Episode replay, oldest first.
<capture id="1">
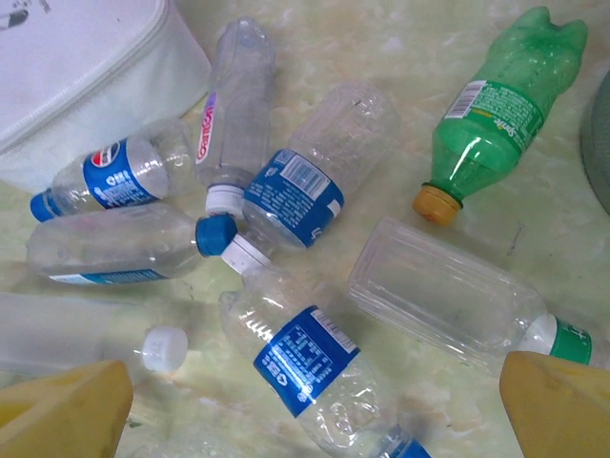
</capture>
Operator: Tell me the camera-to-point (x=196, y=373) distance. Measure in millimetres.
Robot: 280 mm
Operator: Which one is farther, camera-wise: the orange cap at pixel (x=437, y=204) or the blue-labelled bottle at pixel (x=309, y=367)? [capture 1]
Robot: the orange cap
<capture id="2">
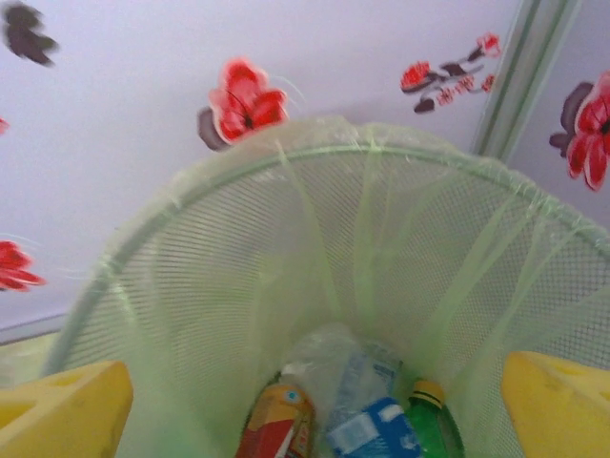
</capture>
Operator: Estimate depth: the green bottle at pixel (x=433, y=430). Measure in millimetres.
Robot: 346 mm
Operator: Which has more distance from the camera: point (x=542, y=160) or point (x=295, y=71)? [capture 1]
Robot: point (x=295, y=71)
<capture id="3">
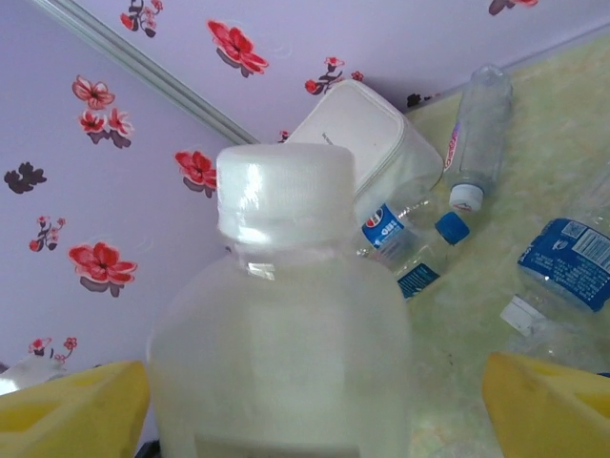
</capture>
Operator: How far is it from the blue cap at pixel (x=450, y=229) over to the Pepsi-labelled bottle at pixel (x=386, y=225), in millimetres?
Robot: 73 mm
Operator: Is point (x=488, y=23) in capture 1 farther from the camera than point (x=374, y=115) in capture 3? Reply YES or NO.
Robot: NO
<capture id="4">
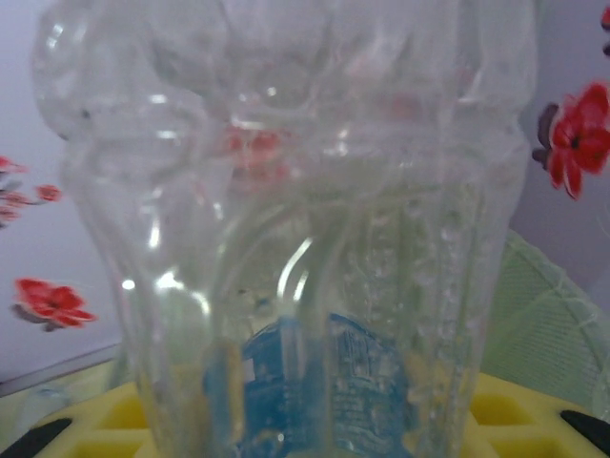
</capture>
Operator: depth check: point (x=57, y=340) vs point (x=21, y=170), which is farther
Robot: point (x=57, y=340)
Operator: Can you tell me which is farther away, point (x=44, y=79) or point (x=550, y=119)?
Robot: point (x=550, y=119)
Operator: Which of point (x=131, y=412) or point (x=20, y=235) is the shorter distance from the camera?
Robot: point (x=131, y=412)
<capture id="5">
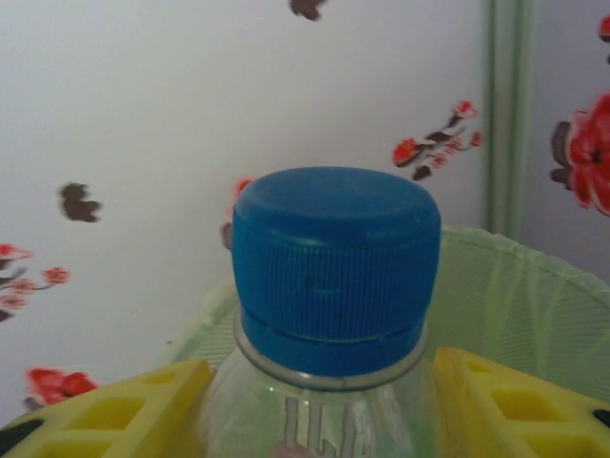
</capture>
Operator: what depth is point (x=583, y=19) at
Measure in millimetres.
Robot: 283 mm
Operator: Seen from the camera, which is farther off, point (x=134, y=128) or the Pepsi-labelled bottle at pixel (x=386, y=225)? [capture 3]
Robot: point (x=134, y=128)
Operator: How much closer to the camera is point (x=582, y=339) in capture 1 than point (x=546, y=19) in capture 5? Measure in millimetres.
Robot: 111 mm
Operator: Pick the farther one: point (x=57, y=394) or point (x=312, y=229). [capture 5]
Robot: point (x=57, y=394)
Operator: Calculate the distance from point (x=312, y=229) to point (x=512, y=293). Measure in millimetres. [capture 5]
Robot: 200 mm
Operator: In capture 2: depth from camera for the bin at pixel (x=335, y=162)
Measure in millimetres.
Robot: 229 mm
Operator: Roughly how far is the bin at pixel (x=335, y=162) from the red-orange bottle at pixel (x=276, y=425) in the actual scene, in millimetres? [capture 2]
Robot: 240 mm
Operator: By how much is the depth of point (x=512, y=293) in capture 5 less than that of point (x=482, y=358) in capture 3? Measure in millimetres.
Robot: 113 mm
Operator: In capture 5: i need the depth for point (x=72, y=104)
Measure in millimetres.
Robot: 290 mm
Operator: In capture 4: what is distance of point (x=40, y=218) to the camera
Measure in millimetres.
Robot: 395 mm
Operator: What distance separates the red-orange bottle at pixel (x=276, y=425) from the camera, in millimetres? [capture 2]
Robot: 327 mm
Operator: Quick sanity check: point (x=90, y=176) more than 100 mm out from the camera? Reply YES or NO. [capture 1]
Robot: YES
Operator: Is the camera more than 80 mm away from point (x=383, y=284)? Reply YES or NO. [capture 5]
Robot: NO
